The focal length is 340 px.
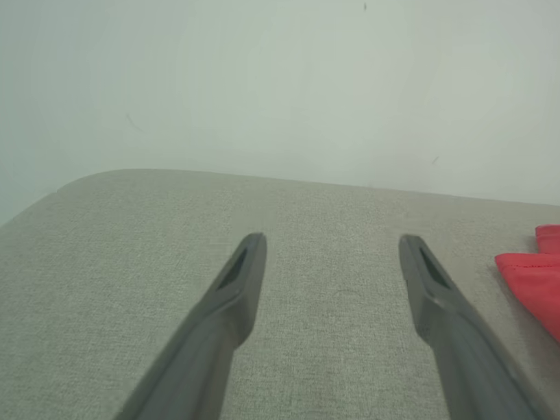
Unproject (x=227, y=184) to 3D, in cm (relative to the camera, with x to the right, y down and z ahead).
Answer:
(-6.8, -3.3, 45.4)

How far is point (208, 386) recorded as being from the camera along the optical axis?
0.219 feet

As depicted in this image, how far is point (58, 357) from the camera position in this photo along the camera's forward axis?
0.722ft

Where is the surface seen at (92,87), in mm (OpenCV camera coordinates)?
(-333, -219, 643)

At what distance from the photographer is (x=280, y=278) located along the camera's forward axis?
0.917ft

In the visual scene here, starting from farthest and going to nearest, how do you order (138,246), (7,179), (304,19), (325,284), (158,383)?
(7,179) → (304,19) → (138,246) → (325,284) → (158,383)

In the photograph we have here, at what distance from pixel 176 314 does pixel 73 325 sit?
0.229 ft

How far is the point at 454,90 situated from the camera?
579mm

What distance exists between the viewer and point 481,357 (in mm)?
60

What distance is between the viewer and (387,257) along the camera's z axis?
0.31m

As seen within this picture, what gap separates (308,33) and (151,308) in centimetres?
50.9

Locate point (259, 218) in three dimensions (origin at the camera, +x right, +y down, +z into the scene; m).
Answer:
(-0.021, 0.009, 0.368)

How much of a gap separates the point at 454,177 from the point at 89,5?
0.72 meters

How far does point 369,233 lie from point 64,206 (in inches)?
13.85

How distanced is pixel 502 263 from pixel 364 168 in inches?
15.98

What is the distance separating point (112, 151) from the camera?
69.2 centimetres

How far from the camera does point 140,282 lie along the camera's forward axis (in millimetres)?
278

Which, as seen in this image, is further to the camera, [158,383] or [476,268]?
[476,268]

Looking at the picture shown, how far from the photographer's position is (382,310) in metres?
0.25

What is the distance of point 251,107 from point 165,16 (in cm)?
19.5

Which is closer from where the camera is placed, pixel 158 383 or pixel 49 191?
pixel 158 383

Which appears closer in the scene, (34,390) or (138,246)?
(34,390)

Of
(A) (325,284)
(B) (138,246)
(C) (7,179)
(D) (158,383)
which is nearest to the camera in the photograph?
(D) (158,383)
